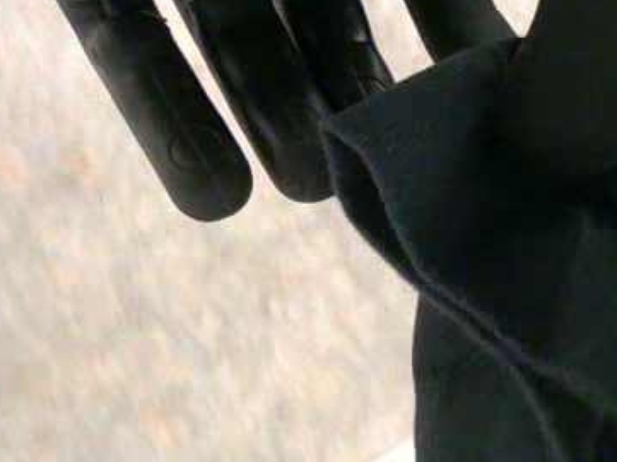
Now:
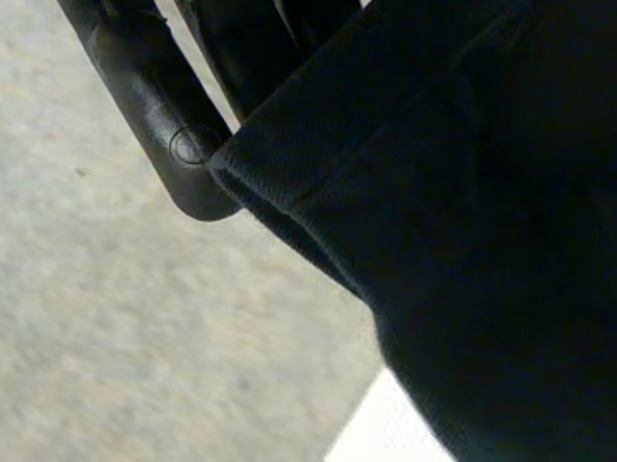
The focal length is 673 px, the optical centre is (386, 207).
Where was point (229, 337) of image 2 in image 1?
[286, 369]
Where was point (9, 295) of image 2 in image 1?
[136, 260]
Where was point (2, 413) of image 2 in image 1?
[90, 350]
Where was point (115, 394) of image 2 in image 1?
[178, 374]
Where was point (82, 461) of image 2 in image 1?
[131, 416]
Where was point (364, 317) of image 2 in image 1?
[402, 401]
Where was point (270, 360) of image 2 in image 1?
[310, 402]
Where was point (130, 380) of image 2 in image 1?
[195, 368]
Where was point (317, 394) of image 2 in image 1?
[335, 448]
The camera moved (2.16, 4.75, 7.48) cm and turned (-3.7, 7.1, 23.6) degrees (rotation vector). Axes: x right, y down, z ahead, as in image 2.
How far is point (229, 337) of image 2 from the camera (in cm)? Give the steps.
In image 1: (286, 369)
Lens distortion: small
Without the rotation = (286, 369) rotated by (3.7, -7.1, -23.6) degrees = (269, 371)
Parallax in x = 269 - 229 = 40 px
Pixels from centre = 269 - 386 = -117 px
Depth = (focal length * move right - pixels from centre * move ahead) / parallax = (673 * 2.16 - (-117) * 7.48) / 40 = (1453.68 - (-875.16)) / 40 = 2328.84 / 40 = 58.2 cm
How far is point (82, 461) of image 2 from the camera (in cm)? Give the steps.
In image 1: (131, 416)
Lens distortion: small
Without the rotation = (131, 416) rotated by (3.7, -7.1, -23.6) degrees = (142, 482)
Parallax in x = 142 - 82 = 60 px
Pixels from centre = 142 - 386 = -244 px
Depth = (focal length * move right - pixels from centre * move ahead) / parallax = (673 * 2.16 - (-244) * 7.48) / 60 = (1453.68 - (-1825.12)) / 60 = 3278.8 / 60 = 54.6 cm
